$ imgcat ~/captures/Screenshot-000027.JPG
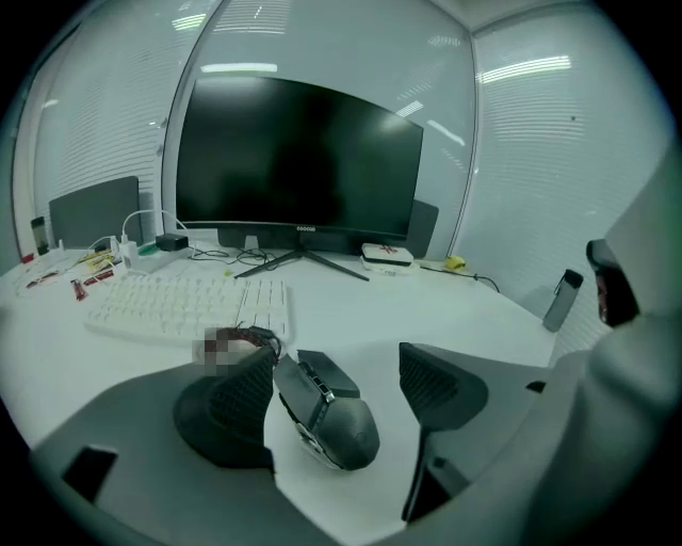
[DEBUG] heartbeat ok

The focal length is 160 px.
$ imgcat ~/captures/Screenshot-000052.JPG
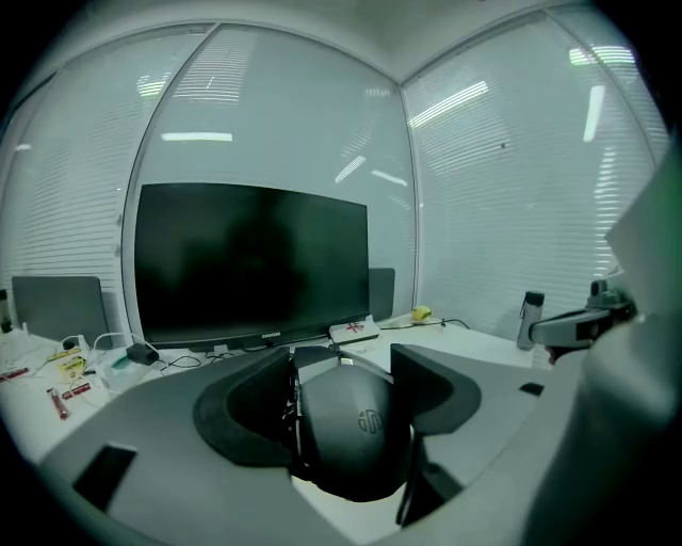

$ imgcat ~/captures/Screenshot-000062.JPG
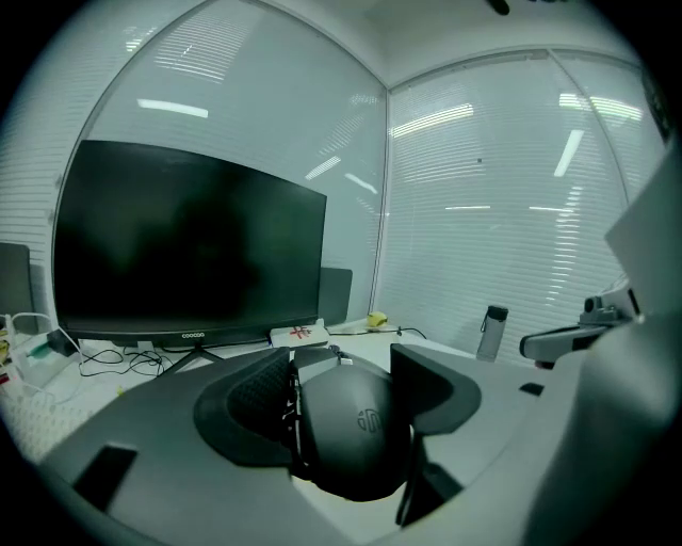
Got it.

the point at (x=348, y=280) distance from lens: 680mm.
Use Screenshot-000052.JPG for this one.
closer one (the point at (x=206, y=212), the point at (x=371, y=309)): The point at (x=206, y=212).
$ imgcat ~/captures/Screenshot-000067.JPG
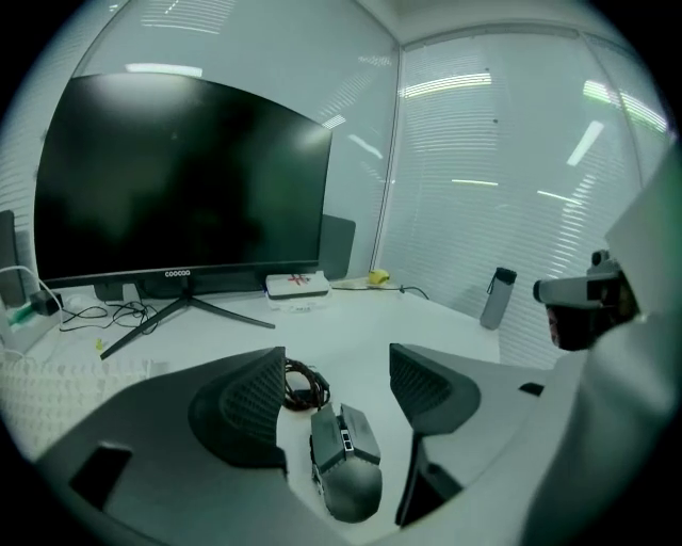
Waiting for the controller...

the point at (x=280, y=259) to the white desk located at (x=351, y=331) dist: 228mm.
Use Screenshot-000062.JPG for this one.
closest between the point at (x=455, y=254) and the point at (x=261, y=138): The point at (x=261, y=138).
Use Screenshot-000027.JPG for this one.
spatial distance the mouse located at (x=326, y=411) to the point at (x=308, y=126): 471mm.
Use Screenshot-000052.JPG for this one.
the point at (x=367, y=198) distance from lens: 677mm.
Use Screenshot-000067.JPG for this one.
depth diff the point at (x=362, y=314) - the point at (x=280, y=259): 90mm.
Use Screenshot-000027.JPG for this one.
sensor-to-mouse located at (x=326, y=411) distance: 100mm.
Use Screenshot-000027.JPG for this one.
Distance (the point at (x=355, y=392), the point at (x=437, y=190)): 802mm.
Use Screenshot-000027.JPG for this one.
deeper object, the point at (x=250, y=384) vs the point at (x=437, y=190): The point at (x=437, y=190).
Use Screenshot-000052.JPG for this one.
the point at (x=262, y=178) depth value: 463mm.
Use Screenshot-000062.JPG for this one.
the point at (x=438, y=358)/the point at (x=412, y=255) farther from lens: The point at (x=412, y=255).
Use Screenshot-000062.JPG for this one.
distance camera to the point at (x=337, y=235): 668mm.
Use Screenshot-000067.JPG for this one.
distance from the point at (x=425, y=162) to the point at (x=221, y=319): 956mm.
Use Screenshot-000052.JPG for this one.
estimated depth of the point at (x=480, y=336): 508mm.
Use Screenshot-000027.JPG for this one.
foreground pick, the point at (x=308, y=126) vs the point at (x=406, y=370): The point at (x=406, y=370).
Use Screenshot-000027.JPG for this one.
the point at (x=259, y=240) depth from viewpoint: 456mm.
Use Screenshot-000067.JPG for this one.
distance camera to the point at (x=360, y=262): 795mm.
